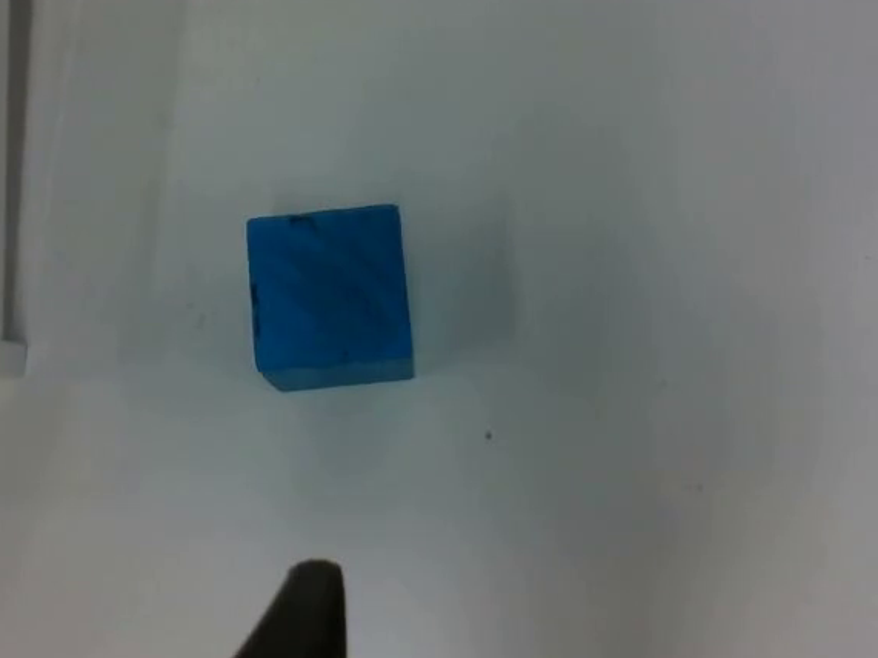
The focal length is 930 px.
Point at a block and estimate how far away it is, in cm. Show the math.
Location: (326, 269)
Edge pixels: (253, 306), (406, 291)
Span in the image = sqrt((406 - 253)**2 + (306 - 291)**2) = 154 px
Real span ~ 4.9 cm
Distance from the camera = focal length * real span / span in the image = 930 * 4.9 / 154 = 29.6 cm
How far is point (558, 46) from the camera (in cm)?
36.0
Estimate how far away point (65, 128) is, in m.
0.364
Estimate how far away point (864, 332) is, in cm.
33.5
